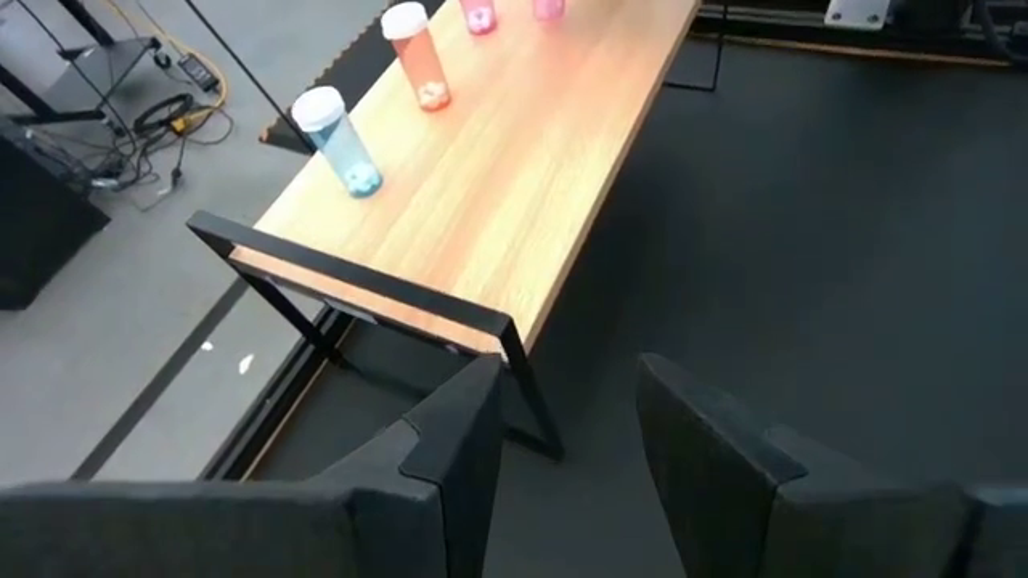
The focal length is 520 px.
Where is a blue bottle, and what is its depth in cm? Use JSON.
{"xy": [318, 106], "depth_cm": 27.3}
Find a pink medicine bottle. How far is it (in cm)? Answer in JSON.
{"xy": [402, 29], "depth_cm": 30.1}
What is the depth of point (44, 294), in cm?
189.2
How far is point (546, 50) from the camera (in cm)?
36.1
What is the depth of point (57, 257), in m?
1.938
